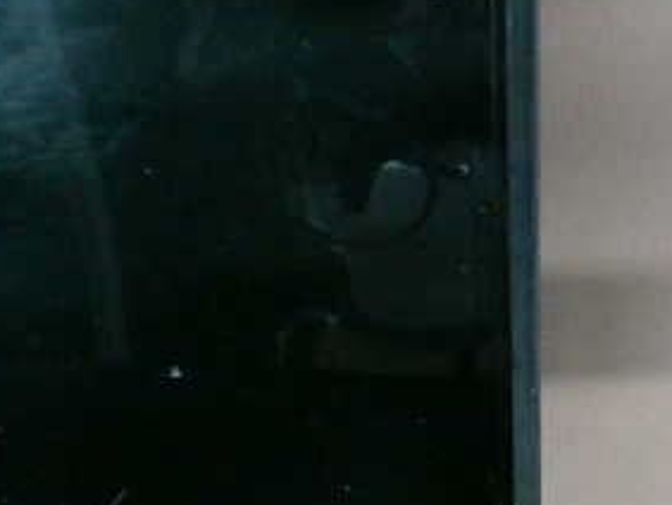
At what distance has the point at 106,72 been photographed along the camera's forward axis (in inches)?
8.94

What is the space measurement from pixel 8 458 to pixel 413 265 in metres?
0.12

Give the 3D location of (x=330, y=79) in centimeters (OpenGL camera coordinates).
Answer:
(-0.1, 4.0, -21.6)

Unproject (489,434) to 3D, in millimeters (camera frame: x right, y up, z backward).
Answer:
(40, -47, -239)

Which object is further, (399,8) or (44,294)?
(44,294)

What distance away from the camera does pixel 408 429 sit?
245mm

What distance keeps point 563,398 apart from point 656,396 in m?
0.02

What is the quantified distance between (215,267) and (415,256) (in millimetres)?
51

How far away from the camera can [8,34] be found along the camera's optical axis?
22.8 centimetres

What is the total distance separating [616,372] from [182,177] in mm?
119

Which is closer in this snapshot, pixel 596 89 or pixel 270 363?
pixel 596 89

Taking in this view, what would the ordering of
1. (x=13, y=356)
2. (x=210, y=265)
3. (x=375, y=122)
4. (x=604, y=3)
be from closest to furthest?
(x=604, y=3) → (x=375, y=122) → (x=210, y=265) → (x=13, y=356)

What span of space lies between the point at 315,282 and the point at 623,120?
0.09m

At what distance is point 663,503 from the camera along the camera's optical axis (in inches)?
9.58

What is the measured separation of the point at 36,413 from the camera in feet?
0.88

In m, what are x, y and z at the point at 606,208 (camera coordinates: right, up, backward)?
(0.065, 0.010, -0.214)

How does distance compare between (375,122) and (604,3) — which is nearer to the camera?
(604,3)

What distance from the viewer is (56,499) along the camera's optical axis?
0.893 feet

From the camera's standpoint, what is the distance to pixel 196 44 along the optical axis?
0.22 metres

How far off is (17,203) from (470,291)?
0.375ft

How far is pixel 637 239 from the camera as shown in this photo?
0.22 m

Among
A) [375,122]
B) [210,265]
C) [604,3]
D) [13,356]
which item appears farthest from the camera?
[13,356]

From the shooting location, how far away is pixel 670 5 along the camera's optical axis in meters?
0.19
